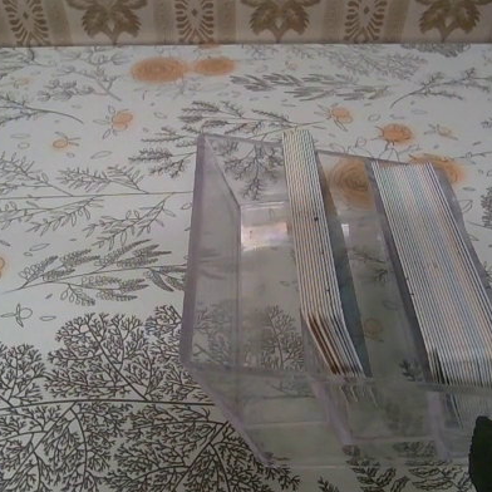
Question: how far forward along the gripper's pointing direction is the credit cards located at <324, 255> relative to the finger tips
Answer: For the fingertips to be even with the credit cards located at <324, 255>, the arm must advance 58mm.

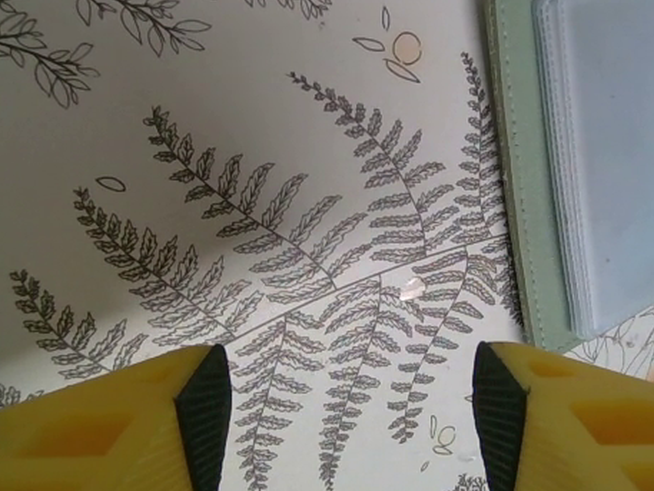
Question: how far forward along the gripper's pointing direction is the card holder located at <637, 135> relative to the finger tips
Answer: For the fingertips to be even with the card holder located at <637, 135>, the arm must advance 66mm.

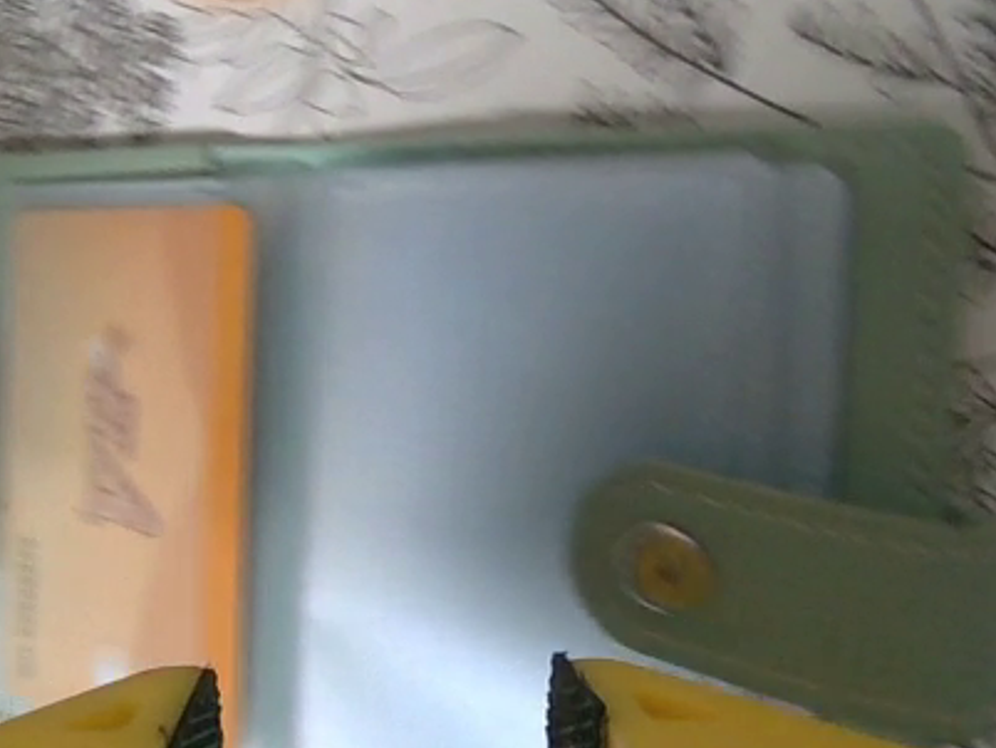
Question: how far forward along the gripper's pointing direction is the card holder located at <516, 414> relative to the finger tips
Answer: For the fingertips to be even with the card holder located at <516, 414>, the arm must advance 44mm.

